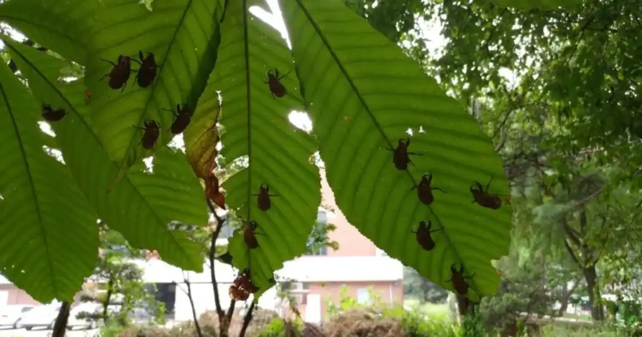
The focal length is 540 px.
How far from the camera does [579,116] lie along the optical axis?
6.23 feet

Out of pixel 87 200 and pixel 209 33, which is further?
pixel 87 200

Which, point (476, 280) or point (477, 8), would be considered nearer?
point (476, 280)

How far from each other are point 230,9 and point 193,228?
3067 mm

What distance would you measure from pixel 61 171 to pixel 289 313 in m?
3.78

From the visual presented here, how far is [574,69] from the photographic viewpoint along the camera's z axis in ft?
5.69

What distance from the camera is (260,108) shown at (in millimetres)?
327

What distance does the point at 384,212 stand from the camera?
0.32 m

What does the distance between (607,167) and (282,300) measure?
2.41 metres

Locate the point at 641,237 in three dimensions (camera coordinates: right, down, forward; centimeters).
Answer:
(136, 29, 229)

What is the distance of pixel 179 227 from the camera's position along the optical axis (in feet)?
9.41

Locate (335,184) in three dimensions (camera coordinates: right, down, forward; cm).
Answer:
(1, 1, 31)

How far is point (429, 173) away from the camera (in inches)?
11.9

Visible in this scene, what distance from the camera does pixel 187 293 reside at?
3.34 metres

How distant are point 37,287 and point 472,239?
0.37 metres

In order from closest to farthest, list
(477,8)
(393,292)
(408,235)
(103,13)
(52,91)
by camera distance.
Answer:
(103,13) < (408,235) < (52,91) < (477,8) < (393,292)

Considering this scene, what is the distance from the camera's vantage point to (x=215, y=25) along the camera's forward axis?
0.27 metres

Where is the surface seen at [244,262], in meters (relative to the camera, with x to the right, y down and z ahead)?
(-0.05, 0.07, 0.39)

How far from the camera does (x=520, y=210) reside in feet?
14.2

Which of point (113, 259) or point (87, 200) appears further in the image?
point (113, 259)

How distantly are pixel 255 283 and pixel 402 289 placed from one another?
500 centimetres

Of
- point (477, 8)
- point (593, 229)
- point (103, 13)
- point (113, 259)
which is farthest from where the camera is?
point (113, 259)

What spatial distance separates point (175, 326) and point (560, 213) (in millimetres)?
3033
